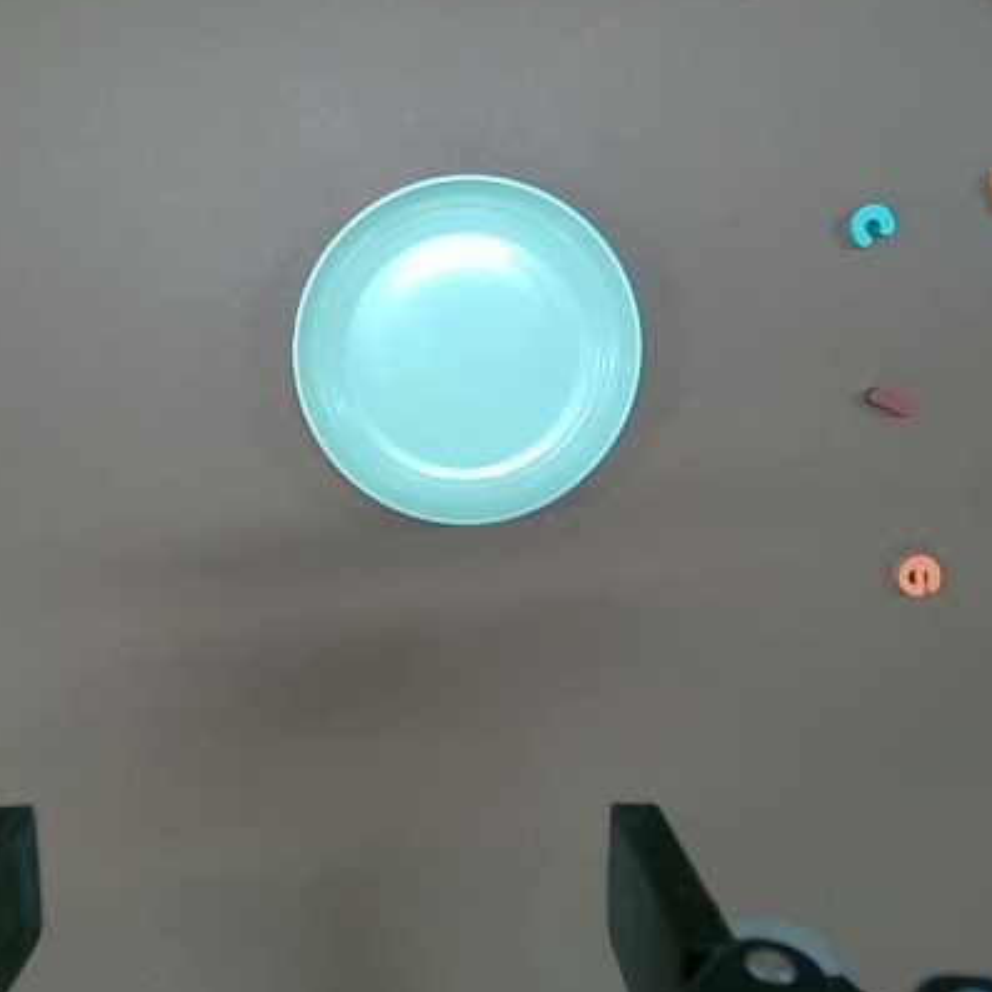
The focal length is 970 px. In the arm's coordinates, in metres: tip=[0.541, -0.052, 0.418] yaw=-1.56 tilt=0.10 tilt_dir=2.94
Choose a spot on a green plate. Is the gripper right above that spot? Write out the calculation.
Green plate: pixel (466, 348)
Where the gripper would land: (385, 434)
Error right in the image ≈ 0.048 m
Error up in the image ≈ 0.049 m
Image right, in the arm's axes = (cos(yaw), sin(yaw)) = (cos(-1.56), sin(-1.56)) = (0.011, -1.000)
Image up, in the arm's axes = (-sin(yaw), cos(yaw)) = (1.000, 0.011)
Move = error right × image right + error up × image up = 0.048 × (0.011, -1.000) + 0.049 × (1.000, 0.011) = (0.050, -0.047) m
Target = tip + move = (0.541, -0.052) + (0.050, -0.047) = (0.591, -0.099) m
Length of the move = √(0.050² + (-0.047)²) = 0.069 m
Lined up (within 0.02 m)? 0.069 ≥ 0.02, so no
